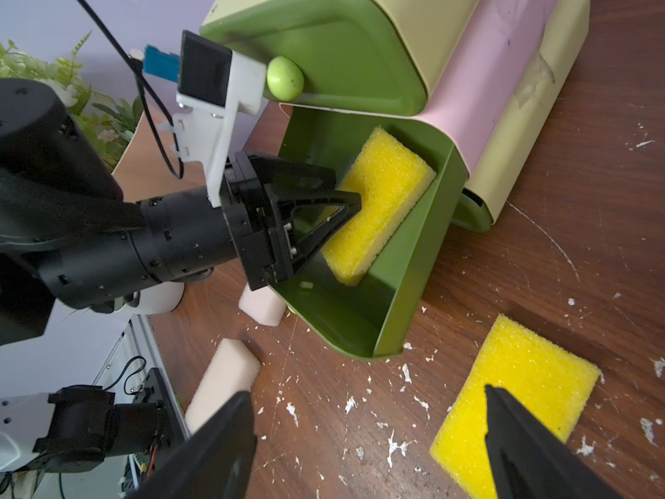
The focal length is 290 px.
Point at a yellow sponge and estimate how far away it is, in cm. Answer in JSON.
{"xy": [384, 191], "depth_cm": 24.8}
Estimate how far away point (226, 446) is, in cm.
7.4
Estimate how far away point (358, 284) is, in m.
0.268
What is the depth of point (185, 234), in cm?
20.3
